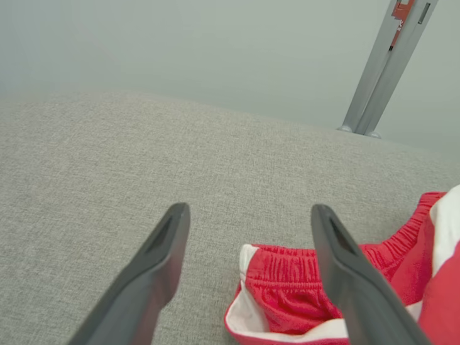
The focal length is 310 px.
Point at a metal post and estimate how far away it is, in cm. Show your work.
Pixel: (386, 69)
Opposite edges: (373, 46), (408, 61)
Size in the image = √((408 − 373)² + (61 − 46)²) = 38 px
True size ≈ 7.7 cm
Distance = focal length × true size ÷ size in the image = 310 × 7.7 ÷ 38 = 62.8 cm
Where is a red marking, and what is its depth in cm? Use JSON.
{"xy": [403, 9], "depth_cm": 54.2}
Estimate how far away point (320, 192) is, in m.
0.27
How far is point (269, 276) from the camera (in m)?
0.15
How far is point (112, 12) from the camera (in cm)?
61.8
